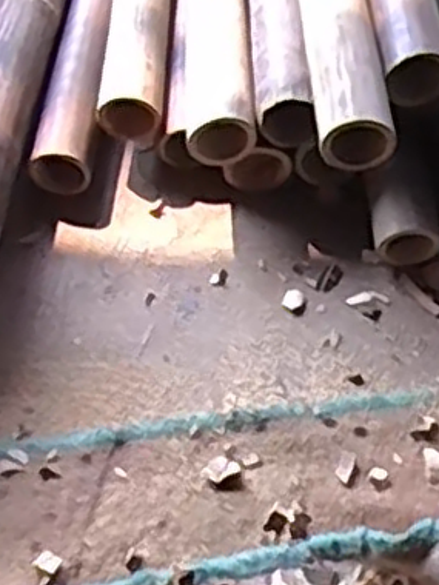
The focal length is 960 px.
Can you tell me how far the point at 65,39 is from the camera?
864 mm

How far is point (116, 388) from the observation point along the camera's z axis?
713mm

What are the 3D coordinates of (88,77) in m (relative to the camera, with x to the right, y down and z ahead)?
(-0.115, -0.187, 0.827)

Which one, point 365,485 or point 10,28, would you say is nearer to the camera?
point 365,485

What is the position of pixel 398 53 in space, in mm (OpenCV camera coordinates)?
(136, -182, 714)

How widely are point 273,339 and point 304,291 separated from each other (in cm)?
5.0

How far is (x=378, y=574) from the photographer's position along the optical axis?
0.623 metres

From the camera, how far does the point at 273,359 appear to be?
2.382 ft

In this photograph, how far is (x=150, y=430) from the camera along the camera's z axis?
69.3 centimetres

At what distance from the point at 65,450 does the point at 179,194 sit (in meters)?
0.241

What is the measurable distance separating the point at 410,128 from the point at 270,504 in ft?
1.012

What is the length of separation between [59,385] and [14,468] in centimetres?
6.8

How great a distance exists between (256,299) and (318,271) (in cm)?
5.6

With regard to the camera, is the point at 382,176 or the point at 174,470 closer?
the point at 174,470

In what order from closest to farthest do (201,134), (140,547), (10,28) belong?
1. (140,547)
2. (201,134)
3. (10,28)

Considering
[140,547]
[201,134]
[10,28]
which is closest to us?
[140,547]

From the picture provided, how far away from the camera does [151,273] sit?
774 mm

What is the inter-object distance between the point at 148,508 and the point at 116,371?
4.24 inches

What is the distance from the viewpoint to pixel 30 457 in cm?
68.1

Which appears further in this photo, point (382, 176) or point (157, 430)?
point (382, 176)

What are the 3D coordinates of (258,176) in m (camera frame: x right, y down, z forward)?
(0.032, -0.098, 0.804)

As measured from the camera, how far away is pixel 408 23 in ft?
2.380

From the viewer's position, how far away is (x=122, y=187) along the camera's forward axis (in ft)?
2.683
